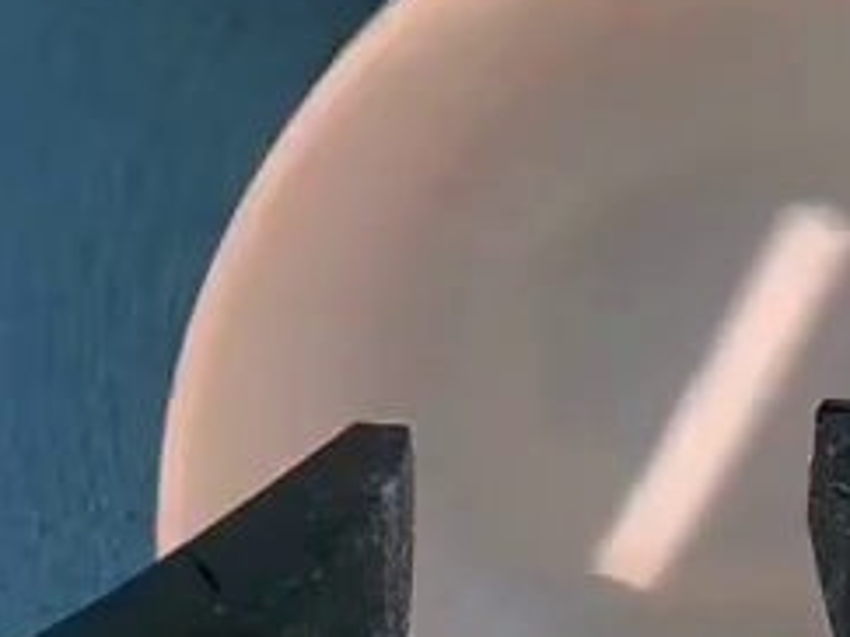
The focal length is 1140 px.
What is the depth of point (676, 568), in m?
0.203
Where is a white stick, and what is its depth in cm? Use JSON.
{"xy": [722, 393], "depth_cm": 19.9}
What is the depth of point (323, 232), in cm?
14.4
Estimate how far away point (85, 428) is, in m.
0.193
